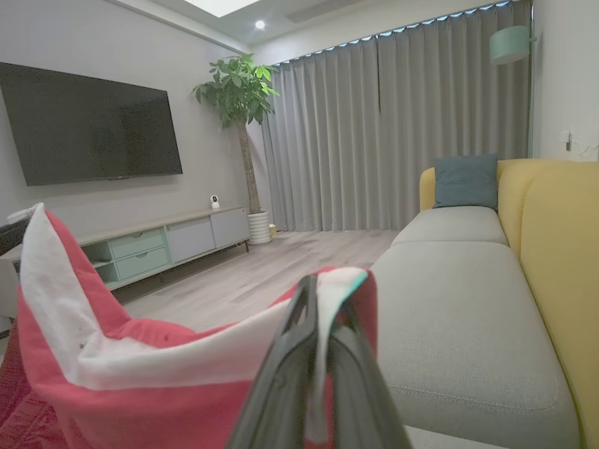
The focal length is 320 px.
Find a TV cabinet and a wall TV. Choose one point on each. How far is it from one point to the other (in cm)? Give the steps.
TV cabinet: at (174, 242), depth ≈ 257.6 cm
Wall TV: at (91, 130), depth ≈ 222.6 cm
Offset in the image plane ≈ 90.5 cm
Depth offset = 257.6 − 222.6 = 35.0 cm
Straight-line distance = √(offset in the image plane² + depth offset²) = √(90.5² + 35.0²) = 97.0 cm
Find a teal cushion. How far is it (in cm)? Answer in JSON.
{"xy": [465, 181], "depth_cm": 248.5}
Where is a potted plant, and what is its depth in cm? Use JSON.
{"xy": [239, 97], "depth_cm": 325.9}
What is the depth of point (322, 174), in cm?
398.9
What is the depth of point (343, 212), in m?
4.002
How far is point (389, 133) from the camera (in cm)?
355.4
